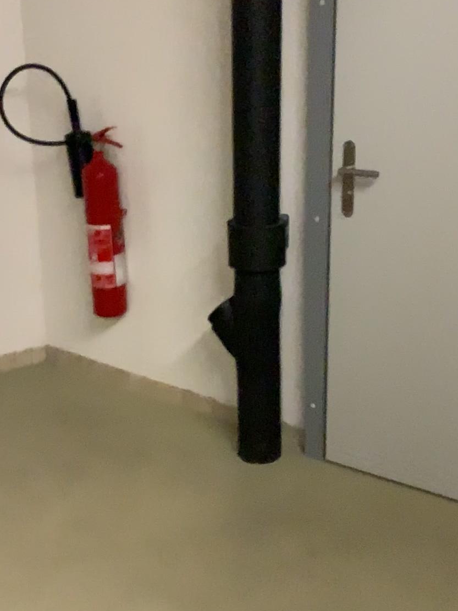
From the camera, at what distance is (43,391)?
3.60m

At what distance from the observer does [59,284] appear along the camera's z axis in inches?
149

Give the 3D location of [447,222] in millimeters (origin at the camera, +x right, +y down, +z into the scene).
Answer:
(629, -239, 2541)

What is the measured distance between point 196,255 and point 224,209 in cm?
24

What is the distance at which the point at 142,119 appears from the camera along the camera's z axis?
128 inches

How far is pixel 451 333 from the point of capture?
8.63 feet

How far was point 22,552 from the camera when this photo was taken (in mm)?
2544

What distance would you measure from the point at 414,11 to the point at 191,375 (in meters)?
1.61

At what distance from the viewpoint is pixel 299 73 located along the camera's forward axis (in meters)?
2.76

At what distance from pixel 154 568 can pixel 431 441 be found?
3.08ft

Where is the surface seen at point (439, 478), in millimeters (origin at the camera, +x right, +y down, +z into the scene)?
(658, 540, 2783)

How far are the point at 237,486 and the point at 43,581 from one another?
28.6 inches

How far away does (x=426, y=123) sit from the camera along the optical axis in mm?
2496

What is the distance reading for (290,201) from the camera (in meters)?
2.90

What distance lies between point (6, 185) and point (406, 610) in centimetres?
233

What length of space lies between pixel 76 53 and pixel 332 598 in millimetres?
2201

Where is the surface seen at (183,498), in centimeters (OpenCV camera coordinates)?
(-14, 61, 282)

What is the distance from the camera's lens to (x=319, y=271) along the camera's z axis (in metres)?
2.94
